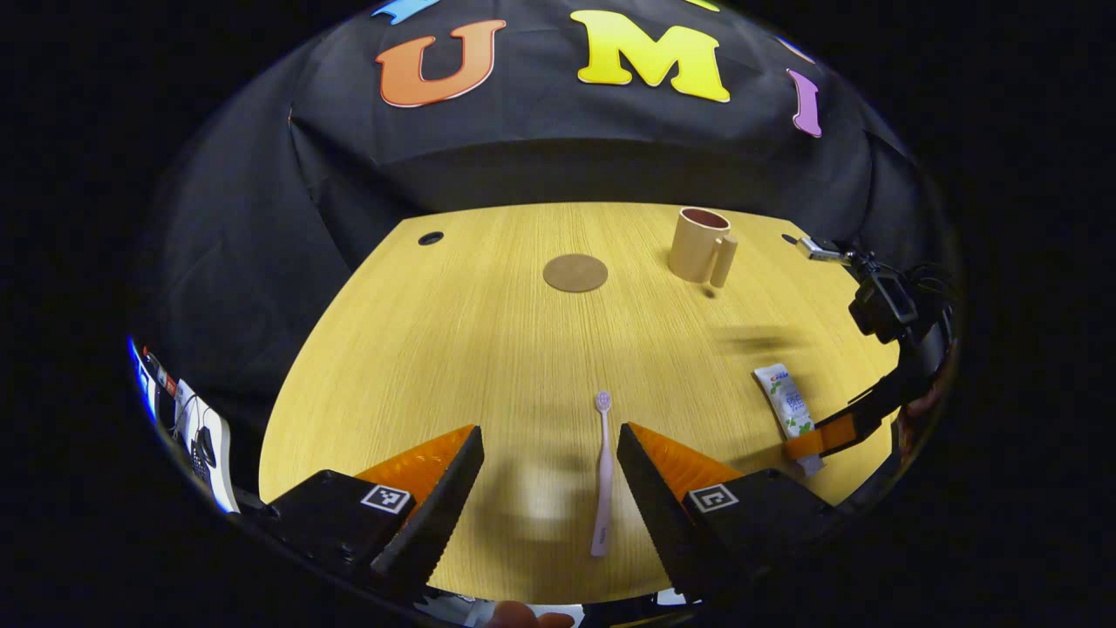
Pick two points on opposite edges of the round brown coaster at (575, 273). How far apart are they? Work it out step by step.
Real span ≈ 9.8 cm
Edges: (542, 273), (608, 273)
Span in the image = 608 − 542 = 66 px
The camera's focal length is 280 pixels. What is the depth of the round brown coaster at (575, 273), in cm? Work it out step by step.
Depth = focal length × real span / span in the image = 280 × 9.8 / 66 = 41.6 cm
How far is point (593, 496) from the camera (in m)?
0.183
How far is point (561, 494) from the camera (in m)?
0.186
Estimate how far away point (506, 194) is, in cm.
61.4
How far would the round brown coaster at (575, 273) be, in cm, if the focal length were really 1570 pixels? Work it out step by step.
Depth = focal length × real span / span in the image = 1570 × 9.8 / 66 = 233.1 cm
